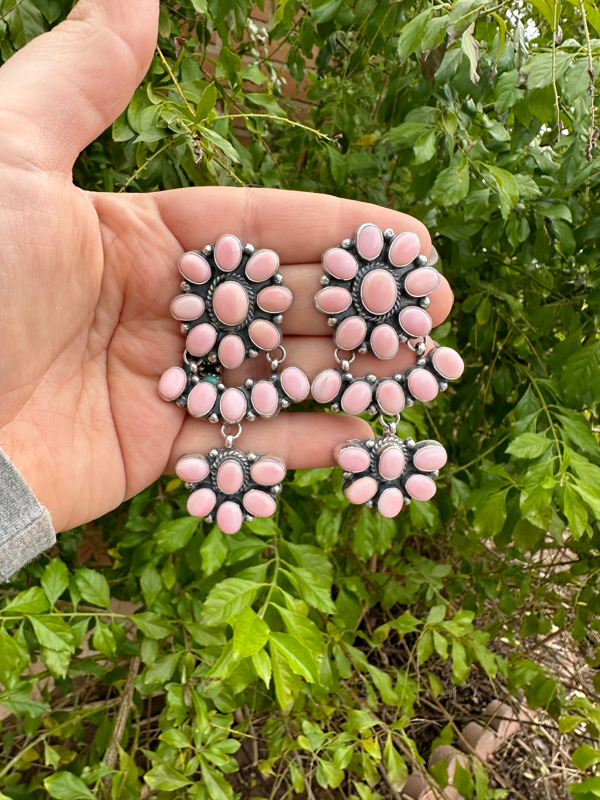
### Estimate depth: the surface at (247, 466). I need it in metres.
0.203 metres

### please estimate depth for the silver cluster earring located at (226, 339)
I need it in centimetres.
19.9 centimetres

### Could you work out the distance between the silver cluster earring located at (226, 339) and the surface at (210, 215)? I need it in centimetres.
3.4 centimetres

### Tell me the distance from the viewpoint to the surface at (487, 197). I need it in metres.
0.222 metres

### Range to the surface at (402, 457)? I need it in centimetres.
20.0 centimetres

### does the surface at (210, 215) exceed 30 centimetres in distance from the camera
No

